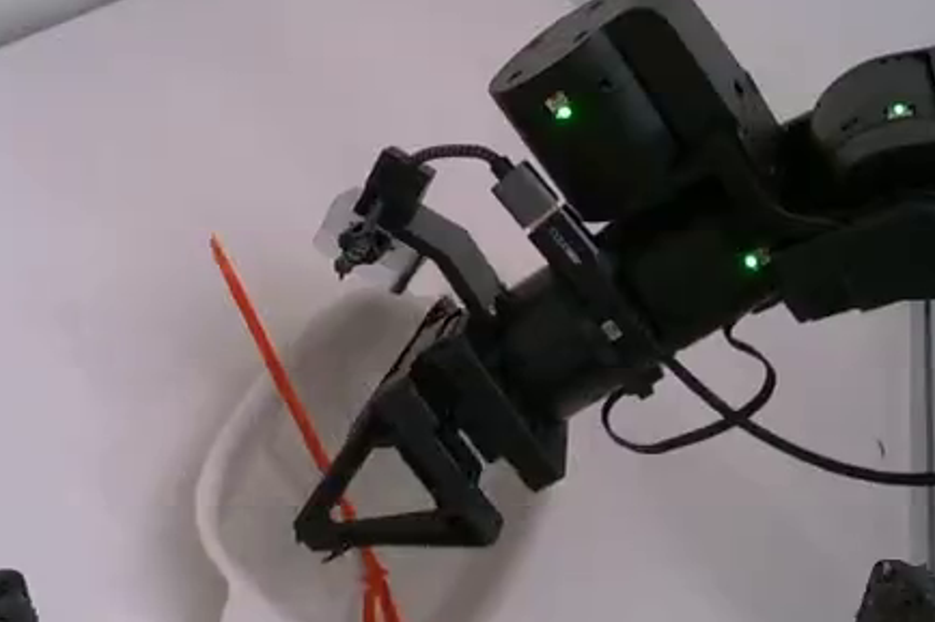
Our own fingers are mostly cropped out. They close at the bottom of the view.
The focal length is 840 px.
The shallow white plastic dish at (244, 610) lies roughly 0.249 meters from the fingertips.
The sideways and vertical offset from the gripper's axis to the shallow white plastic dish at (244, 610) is 0.077 meters left and 0.170 meters down.
